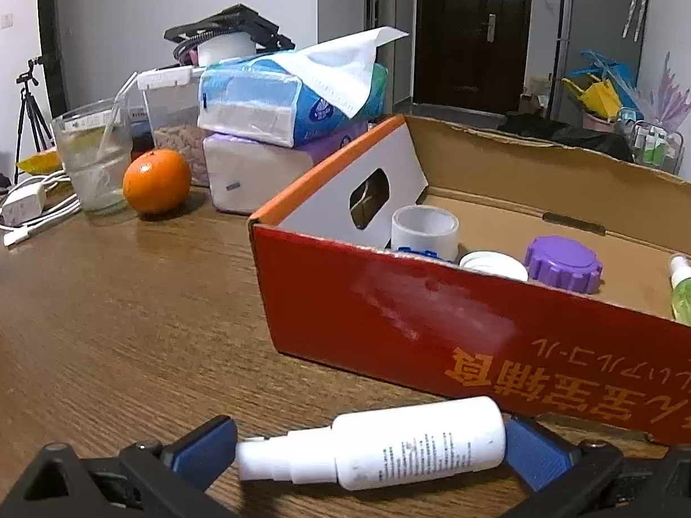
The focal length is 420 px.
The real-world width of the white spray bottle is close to 2.7 centimetres.
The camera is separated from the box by 15.4 centimetres.
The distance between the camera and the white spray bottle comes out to 13.4 centimetres.
